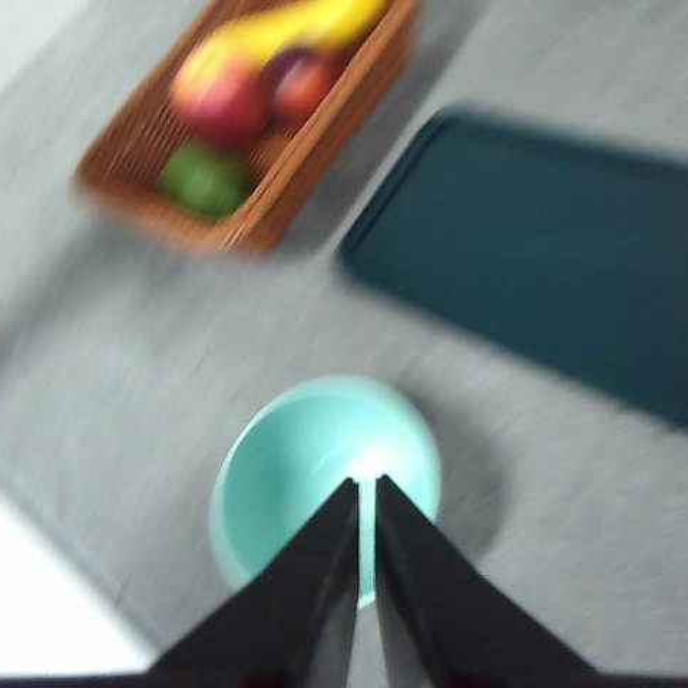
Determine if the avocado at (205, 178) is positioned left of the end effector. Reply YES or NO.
YES

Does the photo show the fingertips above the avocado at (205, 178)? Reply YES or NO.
NO

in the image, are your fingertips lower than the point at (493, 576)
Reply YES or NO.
NO

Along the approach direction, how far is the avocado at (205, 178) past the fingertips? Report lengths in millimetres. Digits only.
383

